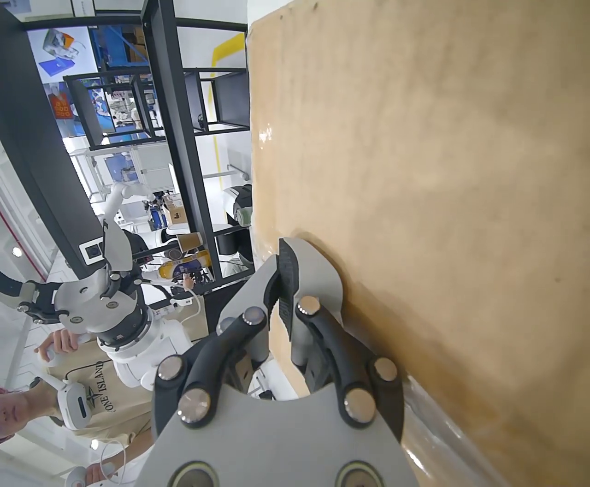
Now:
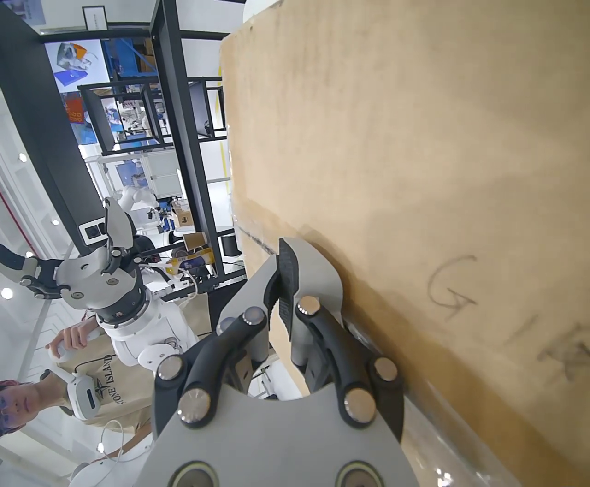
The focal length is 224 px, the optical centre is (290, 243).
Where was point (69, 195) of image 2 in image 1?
[54, 196]
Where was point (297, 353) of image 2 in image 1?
on the gripper
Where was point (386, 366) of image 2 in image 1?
on the gripper
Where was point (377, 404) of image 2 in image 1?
on the gripper
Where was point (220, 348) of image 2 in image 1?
on the gripper
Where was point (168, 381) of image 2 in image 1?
on the gripper
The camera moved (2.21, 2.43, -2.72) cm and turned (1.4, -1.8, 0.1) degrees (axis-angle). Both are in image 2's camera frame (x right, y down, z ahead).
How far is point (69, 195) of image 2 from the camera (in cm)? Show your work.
Match in image 1: (54, 196)
Lens distortion: too large to triangulate
Estimated depth ≈ 51.1 cm
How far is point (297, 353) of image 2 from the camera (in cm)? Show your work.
Match in image 1: it moves with the camera, so can't triangulate
Estimated depth ≈ 8.9 cm
